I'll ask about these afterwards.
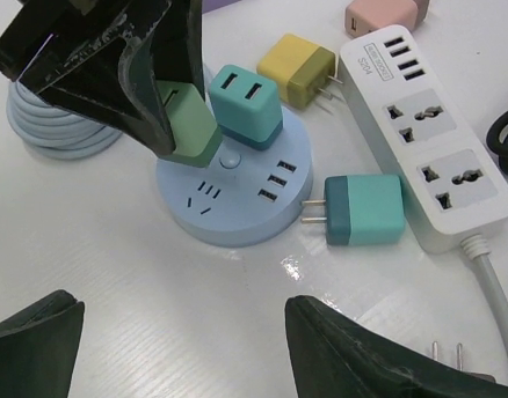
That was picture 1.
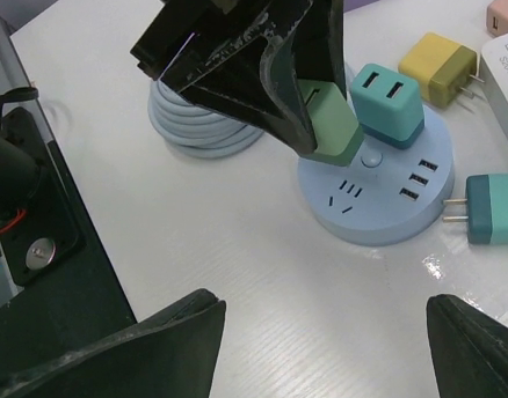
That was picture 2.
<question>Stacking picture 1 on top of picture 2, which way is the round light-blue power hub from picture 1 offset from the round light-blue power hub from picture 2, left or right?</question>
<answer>Left.</answer>
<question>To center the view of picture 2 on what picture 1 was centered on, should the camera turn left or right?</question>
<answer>Right.</answer>
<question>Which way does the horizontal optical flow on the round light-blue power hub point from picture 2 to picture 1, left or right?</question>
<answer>Left.</answer>
